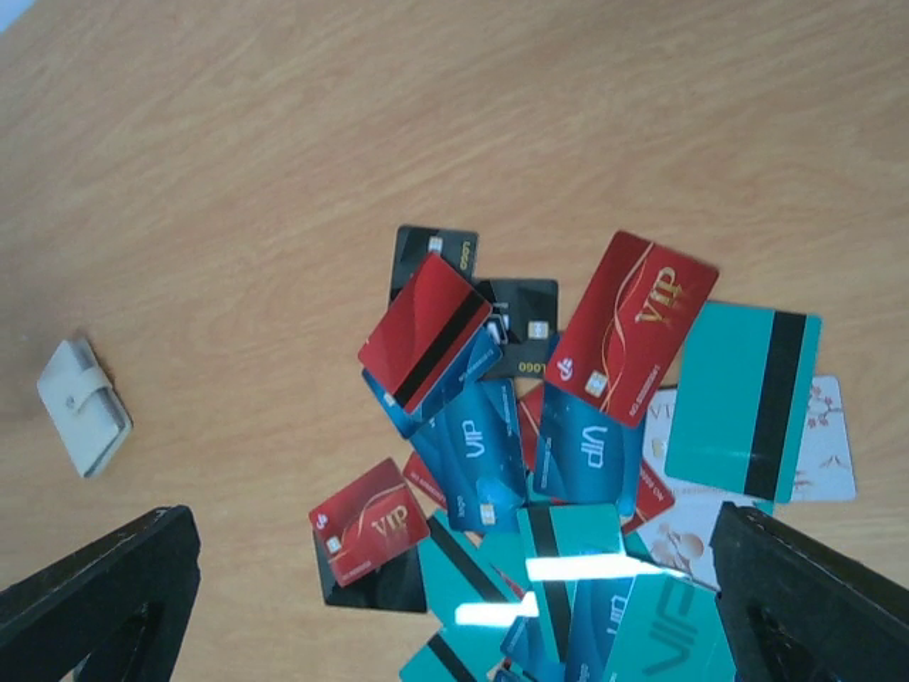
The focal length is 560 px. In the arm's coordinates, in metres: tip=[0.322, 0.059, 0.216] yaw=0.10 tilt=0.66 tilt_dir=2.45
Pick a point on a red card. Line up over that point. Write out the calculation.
Red card: at (648, 290)
Going straight down, the gripper lands at: (651, 406)
Offset right in the picture ≈ -0.001 m
Offset up in the picture ≈ 0.056 m
Picture right, in the arm's axes = (cos(yaw), sin(yaw)) = (cos(0.10), sin(0.10)) = (0.995, 0.100)
Picture up, in the arm's axes = (-sin(yaw), cos(yaw)) = (-0.100, 0.995)
Move = offset right × picture right + offset up × picture up = -0.001 × (0.995, 0.100) + 0.056 × (-0.100, 0.995) = (-0.007, 0.056) m
Goal = tip + move = (0.322, 0.059) + (-0.007, 0.056) = (0.315, 0.115) m
Distance to move = √((-0.007)² + 0.056²) = 0.056 m
Already lined up (within 0.02 m)? 0.056 ≥ 0.02, so no
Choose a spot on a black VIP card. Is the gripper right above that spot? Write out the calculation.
Black VIP card: at (526, 304)
Going straight down, the gripper lands at: (651, 406)
Offset right in the picture ≈ -0.065 m
Offset up in the picture ≈ 0.051 m
Picture right, in the arm's axes = (cos(yaw), sin(yaw)) = (cos(0.10), sin(0.10)) = (0.995, 0.100)
Picture up, in the arm's axes = (-sin(yaw), cos(yaw)) = (-0.100, 0.995)
Move = offset right × picture right + offset up × picture up = -0.065 × (0.995, 0.100) + 0.051 × (-0.100, 0.995) = (-0.070, 0.044) m
Goal = tip + move = (0.322, 0.059) + (-0.070, 0.044) = (0.252, 0.103) m
Distance to move = √((-0.070)² + 0.044²) = 0.083 m
Lined up (within 0.02 m)? 0.083 ≥ 0.02, so no
